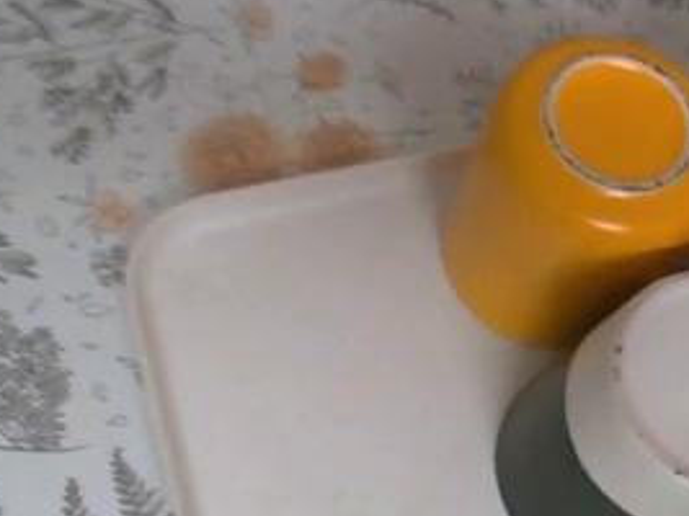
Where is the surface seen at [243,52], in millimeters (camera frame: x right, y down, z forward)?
(-41, -85, 434)

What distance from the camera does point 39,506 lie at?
1.136 ft

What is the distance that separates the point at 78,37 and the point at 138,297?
0.124 meters

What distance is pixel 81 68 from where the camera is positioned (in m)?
0.425

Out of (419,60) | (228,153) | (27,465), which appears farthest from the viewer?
(419,60)

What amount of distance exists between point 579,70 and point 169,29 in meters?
0.192

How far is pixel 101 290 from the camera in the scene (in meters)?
0.382

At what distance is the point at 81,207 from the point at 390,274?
0.120m

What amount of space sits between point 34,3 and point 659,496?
321mm

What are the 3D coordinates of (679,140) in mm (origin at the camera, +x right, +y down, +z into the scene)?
(106, -37, 308)

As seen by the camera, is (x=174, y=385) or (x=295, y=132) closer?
(x=174, y=385)

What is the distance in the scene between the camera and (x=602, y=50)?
0.321 m

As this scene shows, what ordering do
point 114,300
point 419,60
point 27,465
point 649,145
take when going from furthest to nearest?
point 419,60 > point 114,300 > point 27,465 > point 649,145

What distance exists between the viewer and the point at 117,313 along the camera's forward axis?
0.379 m

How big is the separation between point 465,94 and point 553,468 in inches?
7.31

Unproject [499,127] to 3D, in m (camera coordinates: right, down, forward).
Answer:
(0.049, -0.041, 0.316)

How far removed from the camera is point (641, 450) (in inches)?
10.32

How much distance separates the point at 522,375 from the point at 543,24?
0.171m

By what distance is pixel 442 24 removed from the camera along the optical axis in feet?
1.475

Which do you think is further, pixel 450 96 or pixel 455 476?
pixel 450 96

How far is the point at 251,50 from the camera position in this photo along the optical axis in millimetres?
435

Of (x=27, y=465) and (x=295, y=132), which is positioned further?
(x=295, y=132)

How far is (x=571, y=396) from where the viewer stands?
29.1 centimetres
